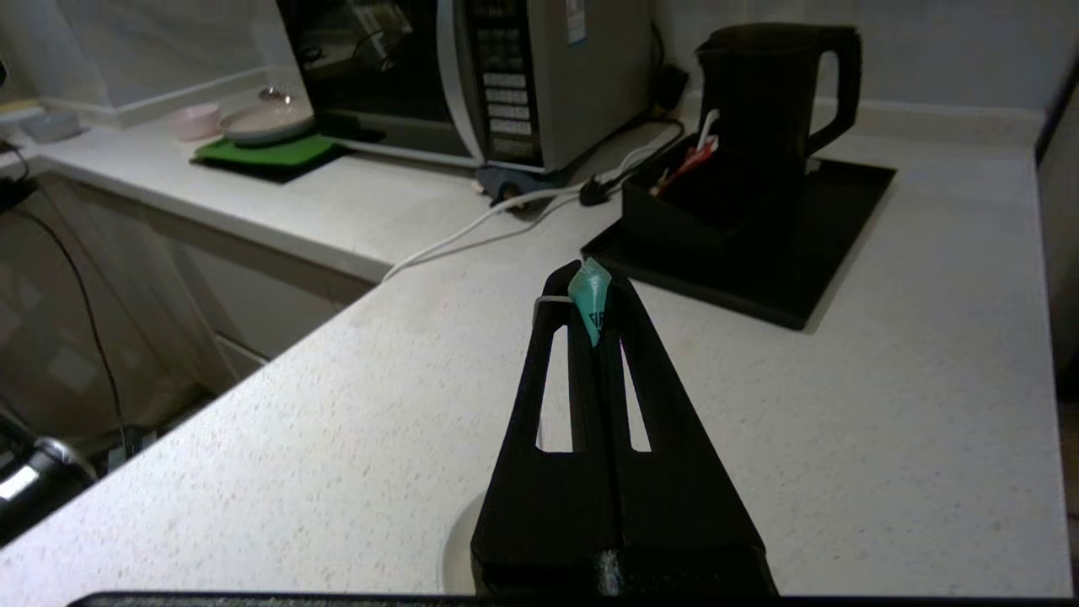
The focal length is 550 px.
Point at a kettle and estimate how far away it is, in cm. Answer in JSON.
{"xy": [759, 57], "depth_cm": 57.8}
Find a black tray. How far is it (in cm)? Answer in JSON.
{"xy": [762, 272], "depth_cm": 55.1}
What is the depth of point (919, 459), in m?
0.377
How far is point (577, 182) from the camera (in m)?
0.779
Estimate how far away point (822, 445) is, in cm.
39.3
